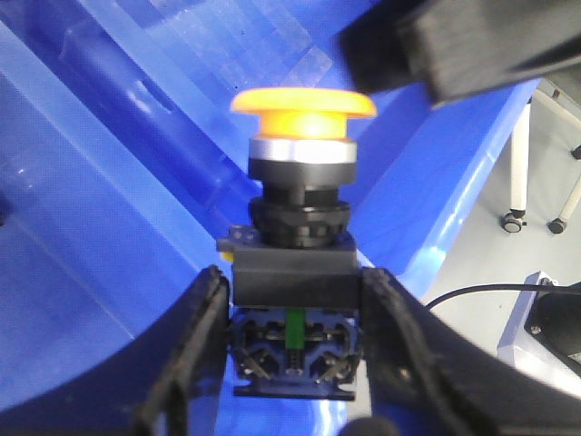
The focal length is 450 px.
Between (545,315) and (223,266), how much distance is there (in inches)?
17.89

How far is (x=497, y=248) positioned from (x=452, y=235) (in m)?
1.35

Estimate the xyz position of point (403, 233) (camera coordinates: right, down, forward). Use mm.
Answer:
(72, 22, 288)

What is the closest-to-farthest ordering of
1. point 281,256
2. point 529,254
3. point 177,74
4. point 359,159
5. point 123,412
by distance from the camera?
point 123,412 → point 281,256 → point 177,74 → point 359,159 → point 529,254

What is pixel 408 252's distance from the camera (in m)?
0.26

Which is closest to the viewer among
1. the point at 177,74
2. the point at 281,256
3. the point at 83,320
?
the point at 281,256

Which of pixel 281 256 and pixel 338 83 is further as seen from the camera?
pixel 338 83

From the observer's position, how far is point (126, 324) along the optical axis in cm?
31.2

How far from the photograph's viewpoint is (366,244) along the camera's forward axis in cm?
33.1

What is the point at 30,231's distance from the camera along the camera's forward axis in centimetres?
30.8

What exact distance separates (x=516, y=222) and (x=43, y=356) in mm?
1539

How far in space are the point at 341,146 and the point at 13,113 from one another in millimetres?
176

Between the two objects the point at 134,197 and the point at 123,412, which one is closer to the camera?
the point at 123,412

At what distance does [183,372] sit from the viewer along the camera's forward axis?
3.19 inches

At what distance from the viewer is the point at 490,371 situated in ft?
0.25

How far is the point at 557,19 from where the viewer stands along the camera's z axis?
0.15m

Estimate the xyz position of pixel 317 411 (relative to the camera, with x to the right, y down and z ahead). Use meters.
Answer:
(0.011, 0.089, 0.190)

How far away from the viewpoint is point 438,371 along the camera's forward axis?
77 millimetres

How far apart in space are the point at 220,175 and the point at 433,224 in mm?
127

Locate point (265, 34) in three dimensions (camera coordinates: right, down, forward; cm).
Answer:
(-2.8, -17.8, 48.3)

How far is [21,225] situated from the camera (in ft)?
1.01

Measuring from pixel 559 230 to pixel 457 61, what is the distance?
1700 millimetres

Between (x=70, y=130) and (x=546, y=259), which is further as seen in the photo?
(x=546, y=259)
